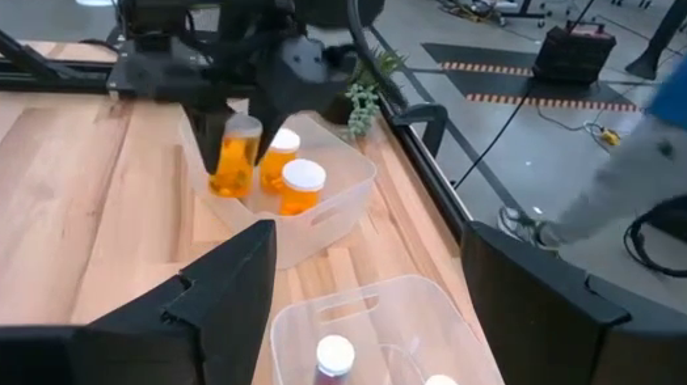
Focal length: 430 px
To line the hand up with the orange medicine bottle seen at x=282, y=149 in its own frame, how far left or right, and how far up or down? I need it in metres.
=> Left: 0.068 metres, then down: 0.097 metres.
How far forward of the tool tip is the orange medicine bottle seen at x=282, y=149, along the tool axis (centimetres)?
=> 35.6 centimetres.
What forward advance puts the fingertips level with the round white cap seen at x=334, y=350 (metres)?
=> 0.136 metres.
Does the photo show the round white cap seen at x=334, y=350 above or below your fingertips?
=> Below.
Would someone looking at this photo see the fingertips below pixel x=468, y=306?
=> No.
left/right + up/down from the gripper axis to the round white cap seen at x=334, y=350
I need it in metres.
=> Left: 0.010 metres, then down: 0.171 metres.
